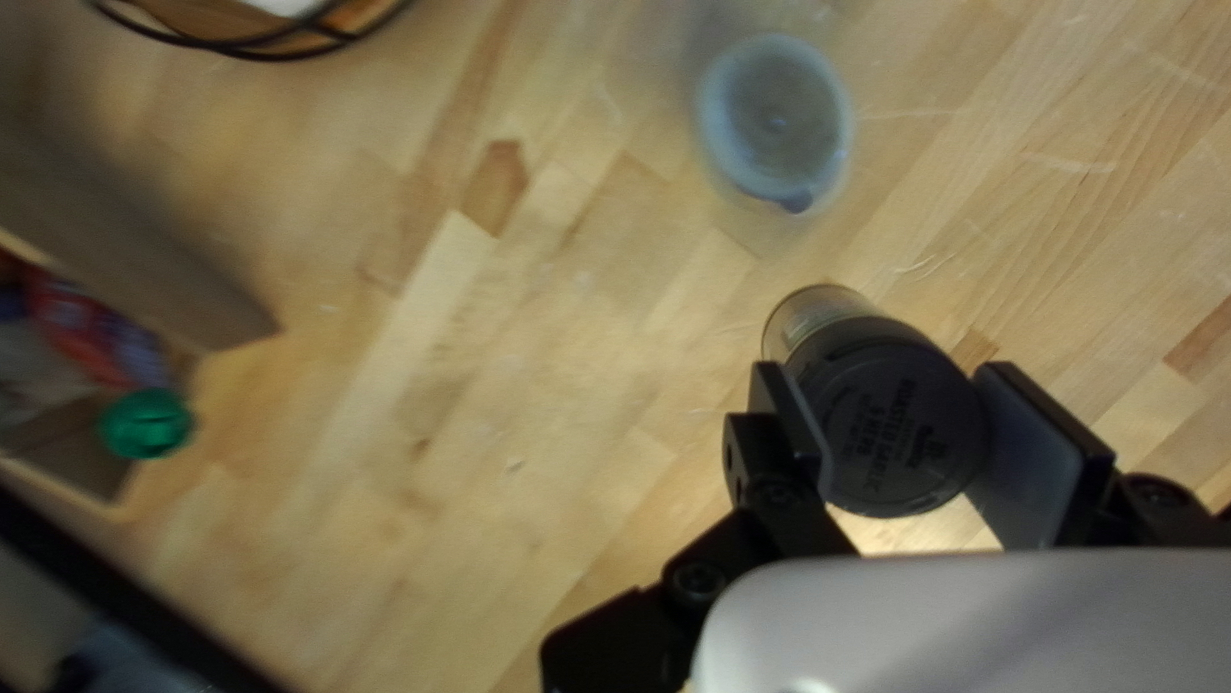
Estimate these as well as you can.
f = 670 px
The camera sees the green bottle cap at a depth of 0.283 m.
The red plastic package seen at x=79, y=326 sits 0.306 m from the camera.
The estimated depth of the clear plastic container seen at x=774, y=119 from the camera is 0.181 m.
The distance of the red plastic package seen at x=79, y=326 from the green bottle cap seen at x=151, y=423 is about 0.068 m.
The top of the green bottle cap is 0.113 m above the table.
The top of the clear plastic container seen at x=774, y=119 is 0.138 m above the table.
